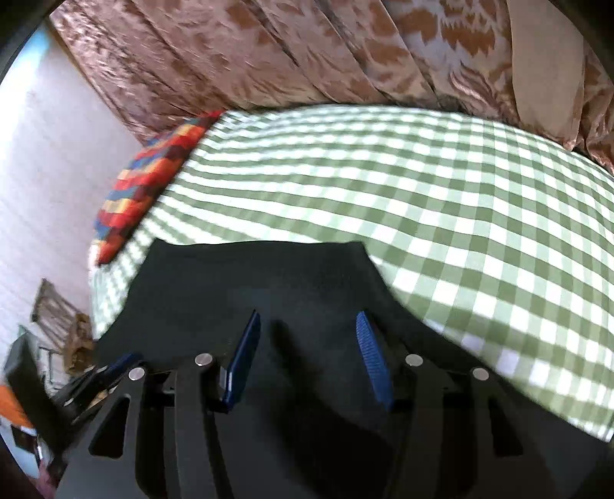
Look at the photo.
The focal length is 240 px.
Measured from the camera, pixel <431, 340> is 107 millimetres away.
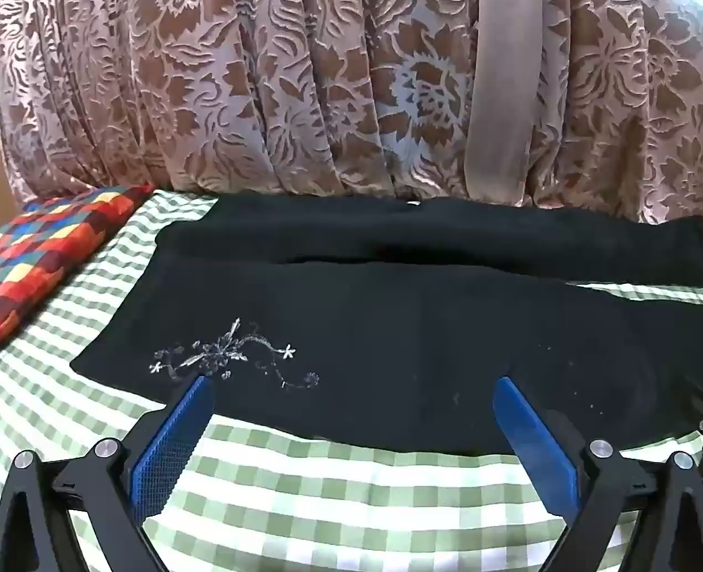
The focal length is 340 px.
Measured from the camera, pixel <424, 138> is 435 millimetres away.
